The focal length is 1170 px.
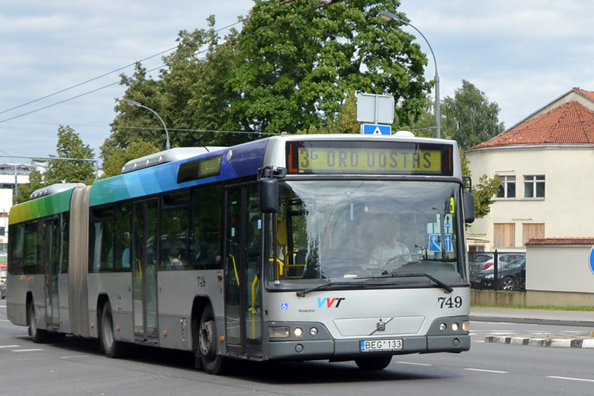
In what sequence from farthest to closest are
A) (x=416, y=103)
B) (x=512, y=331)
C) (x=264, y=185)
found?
(x=416, y=103)
(x=512, y=331)
(x=264, y=185)

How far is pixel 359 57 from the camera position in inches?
2168

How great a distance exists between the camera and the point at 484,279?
141ft

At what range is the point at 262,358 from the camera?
13.2 meters

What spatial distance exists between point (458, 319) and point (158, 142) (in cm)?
5514

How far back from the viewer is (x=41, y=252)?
22996 mm

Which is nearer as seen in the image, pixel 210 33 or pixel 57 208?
pixel 57 208

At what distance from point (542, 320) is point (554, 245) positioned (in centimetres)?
766

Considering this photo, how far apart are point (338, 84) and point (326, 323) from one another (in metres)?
41.0

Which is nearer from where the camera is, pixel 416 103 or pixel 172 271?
pixel 172 271

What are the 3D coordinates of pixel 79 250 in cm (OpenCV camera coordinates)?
(-381, 92, 2049)

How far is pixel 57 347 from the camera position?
22.1m

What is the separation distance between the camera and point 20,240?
24860 millimetres

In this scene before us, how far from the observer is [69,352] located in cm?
2073

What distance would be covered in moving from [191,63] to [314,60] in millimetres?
15264

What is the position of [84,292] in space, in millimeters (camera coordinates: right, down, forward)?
(-3668, 1634, 20236)

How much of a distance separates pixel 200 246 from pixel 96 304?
5.10 m

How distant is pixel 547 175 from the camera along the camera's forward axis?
65.3 m

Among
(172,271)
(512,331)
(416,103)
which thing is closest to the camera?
(172,271)

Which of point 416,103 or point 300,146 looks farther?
point 416,103

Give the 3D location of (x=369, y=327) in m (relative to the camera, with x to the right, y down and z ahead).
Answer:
(0.82, 1.46, 13.26)

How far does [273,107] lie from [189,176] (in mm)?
39264

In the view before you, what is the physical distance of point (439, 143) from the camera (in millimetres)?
14035
